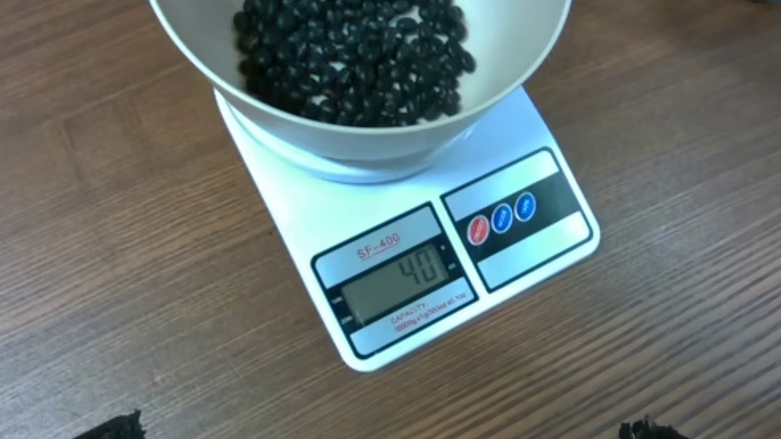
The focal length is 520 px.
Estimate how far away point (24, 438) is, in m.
0.237
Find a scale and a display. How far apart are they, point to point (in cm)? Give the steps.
Scale: at (417, 248), depth ≈ 25.6 cm
Display: at (392, 285), depth ≈ 25.2 cm
Gap across the image ≈ 2.2 cm
Depth gap = 25.6 - 25.2 = 0.4 cm
Distance = √(gap across the image² + depth gap²) = √(2.2² + 0.4²) = 2.2 cm
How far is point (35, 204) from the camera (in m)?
0.261
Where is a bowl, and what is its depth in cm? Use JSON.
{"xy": [516, 8], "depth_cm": 23.5}
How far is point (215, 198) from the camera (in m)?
0.271
